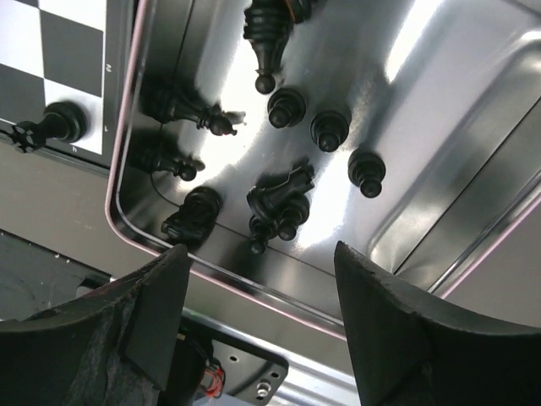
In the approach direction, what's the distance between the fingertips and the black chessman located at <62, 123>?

3.0 in

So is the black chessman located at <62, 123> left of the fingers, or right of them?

left

